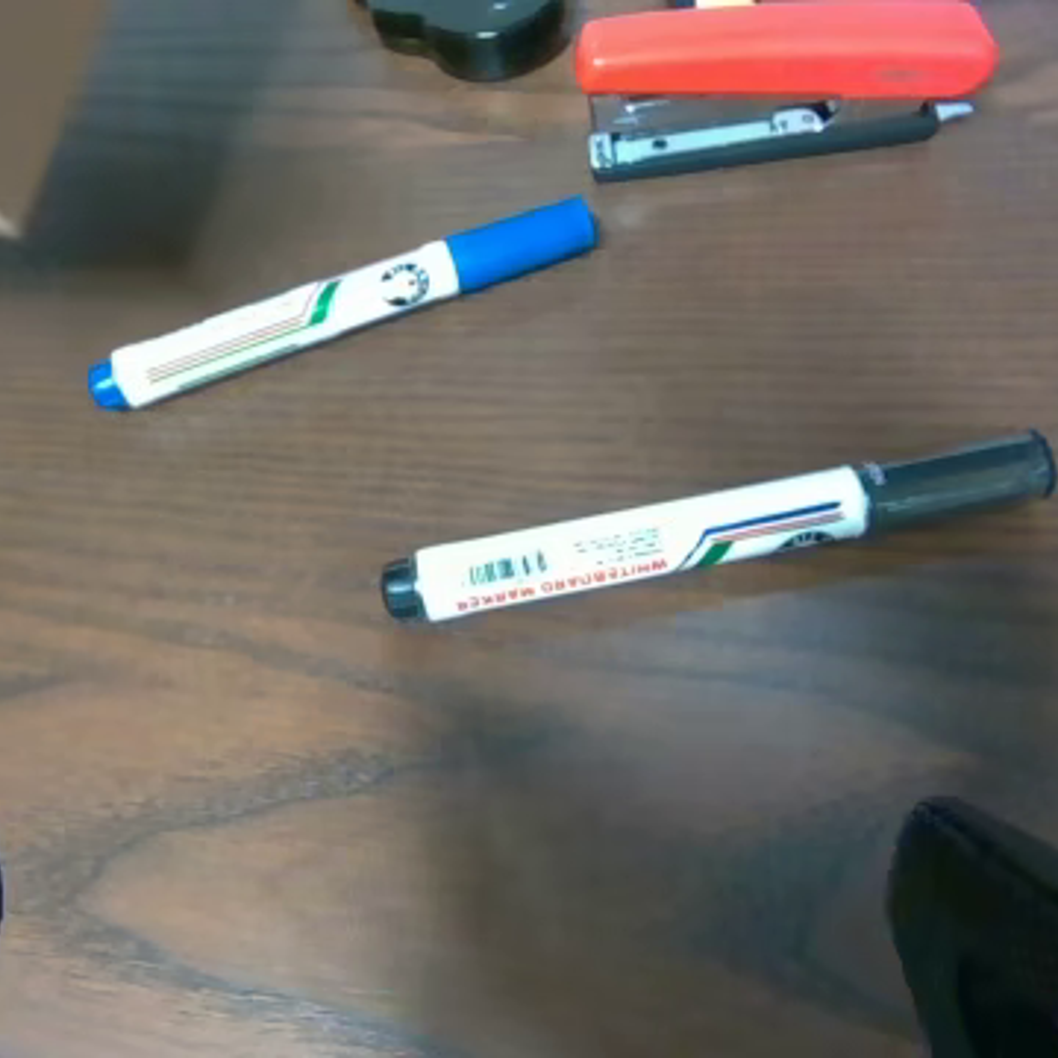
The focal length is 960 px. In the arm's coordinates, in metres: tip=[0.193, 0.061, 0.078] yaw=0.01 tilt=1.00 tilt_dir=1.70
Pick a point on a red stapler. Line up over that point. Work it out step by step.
Red stapler: pixel (756, 83)
Spot straight below the gripper: (529, 986)
Error right in the image ~ 0.071 m
Error up in the image ~ 0.203 m
Image right, in the arm's axes = (cos(yaw), sin(yaw)) = (cos(0.01), sin(0.01)) = (1.000, 0.010)
Image up, in the arm's axes = (-sin(yaw), cos(yaw)) = (-0.010, 1.000)
Move = error right * image right + error up * image up = 0.071 * (1.000, 0.010) + 0.203 * (-0.010, 1.000) = (0.069, 0.204) m
Goal = tip + move = (0.193, 0.061) + (0.069, 0.204) = (0.262, 0.265) m
Length of the move = sqrt(0.069**2 + 0.204**2) = 0.215 m
Already lined up (within 0.02 m)? 0.215 >= 0.02, so no
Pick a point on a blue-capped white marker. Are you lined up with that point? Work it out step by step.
Blue-capped white marker: pixel (489, 254)
Spot straight below the gripper: (529, 986)
Error right in the image ~ 0.000 m
Error up in the image ~ 0.171 m
Image right, in the arm's axes = (cos(yaw), sin(yaw)) = (cos(0.01), sin(0.01)) = (1.000, 0.010)
Image up, in the arm's axes = (-sin(yaw), cos(yaw)) = (-0.010, 1.000)
Move = error right * image right + error up * image up = 0.000 * (1.000, 0.010) + 0.171 * (-0.010, 1.000) = (-0.002, 0.171) m
Goal = tip + move = (0.193, 0.061) + (-0.002, 0.171) = (0.191, 0.232) m
Length of the move = sqrt((-0.002)**2 + 0.171**2) = 0.171 m
Lined up (within 0.02 m)? 0.171 >= 0.02, so no
